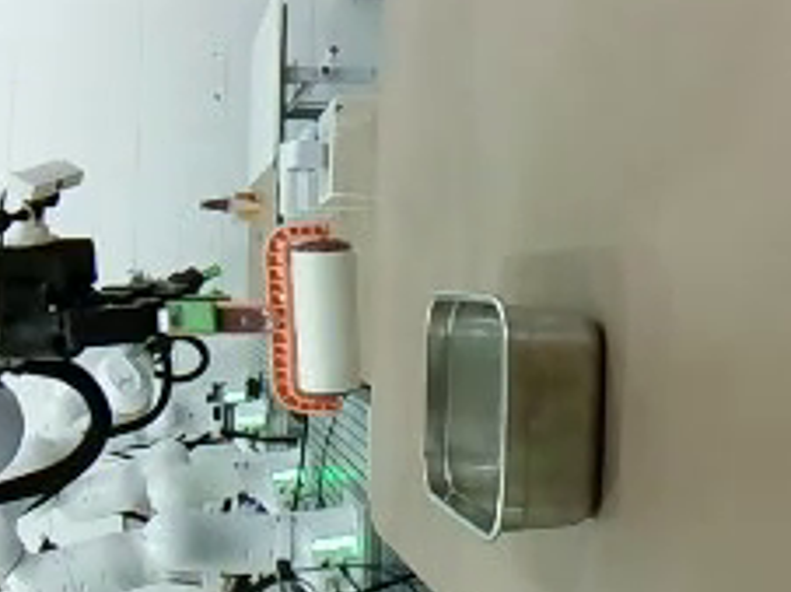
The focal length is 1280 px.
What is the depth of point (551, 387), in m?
0.631
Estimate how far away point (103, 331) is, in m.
0.884
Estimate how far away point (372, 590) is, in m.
2.241
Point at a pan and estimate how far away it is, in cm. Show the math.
Pixel: (512, 408)
Edges: (516, 306), (516, 530)
Size in the image = 530 - 306 = 224 px
Real size ~ 11.1 cm
Distance = focal length * real size / size in the image = 1280 * 11.1 / 224 = 63.4 cm
